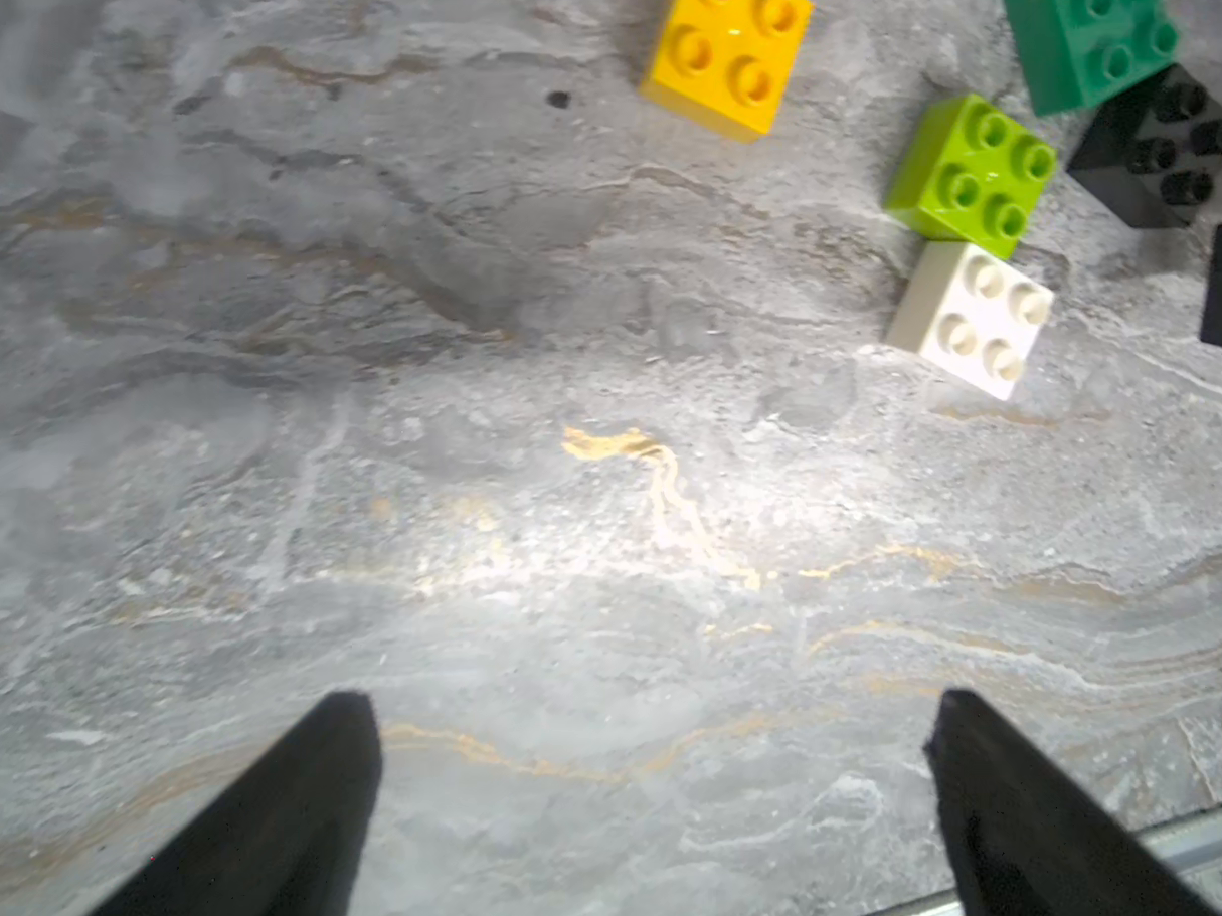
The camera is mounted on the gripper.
hey, in this photo is the lime brick @ x=975, y=171 on the left or right side of the yellow brick @ x=733, y=28? Answer: right
Would the robot find the lime brick @ x=975, y=171 too wide for its fingers, which open to 2 centimeters? Reply YES or NO. Answer: YES
Which direction in the image, down or up, should the yellow brick @ x=733, y=28 be moved toward the lime brick @ x=975, y=171? Answer: down
